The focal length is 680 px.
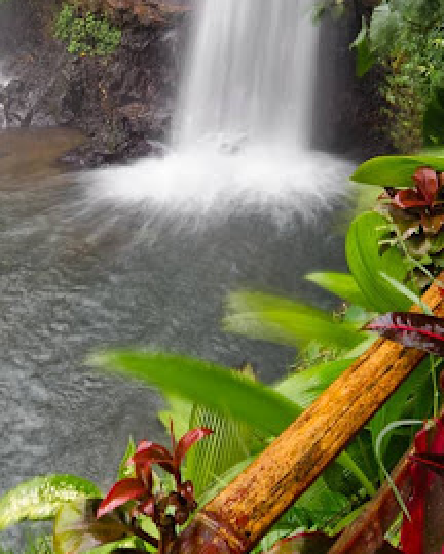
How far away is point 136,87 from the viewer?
1036cm

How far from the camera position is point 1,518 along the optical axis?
245 centimetres

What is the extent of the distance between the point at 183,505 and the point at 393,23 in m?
2.92

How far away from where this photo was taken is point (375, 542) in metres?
0.87

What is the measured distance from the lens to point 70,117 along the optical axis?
10.4m

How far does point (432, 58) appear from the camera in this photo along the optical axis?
160 inches

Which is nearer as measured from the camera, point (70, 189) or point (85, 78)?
point (70, 189)

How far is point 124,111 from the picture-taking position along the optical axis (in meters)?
10.1

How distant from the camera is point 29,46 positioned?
1237 centimetres

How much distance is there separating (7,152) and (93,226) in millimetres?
2799

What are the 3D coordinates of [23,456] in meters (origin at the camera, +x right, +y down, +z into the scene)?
(-1.30, 1.15, 4.42)

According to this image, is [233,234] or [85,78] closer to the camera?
[233,234]

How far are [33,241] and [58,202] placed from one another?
3.32 ft

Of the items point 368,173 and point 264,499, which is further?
point 368,173

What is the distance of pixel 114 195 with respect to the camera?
26.3ft

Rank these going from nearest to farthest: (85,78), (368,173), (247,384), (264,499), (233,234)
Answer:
1. (264,499)
2. (247,384)
3. (368,173)
4. (233,234)
5. (85,78)

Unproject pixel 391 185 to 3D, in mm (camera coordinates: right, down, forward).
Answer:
(417, -233, 1695)

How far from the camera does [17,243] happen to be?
22.5 feet

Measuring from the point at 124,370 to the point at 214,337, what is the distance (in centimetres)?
441

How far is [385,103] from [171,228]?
10.5ft

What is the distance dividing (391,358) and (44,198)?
7375mm

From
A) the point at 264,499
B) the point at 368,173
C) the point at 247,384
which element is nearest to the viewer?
the point at 264,499

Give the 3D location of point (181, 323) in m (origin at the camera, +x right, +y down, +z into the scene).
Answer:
(-0.35, 0.37, 5.67)
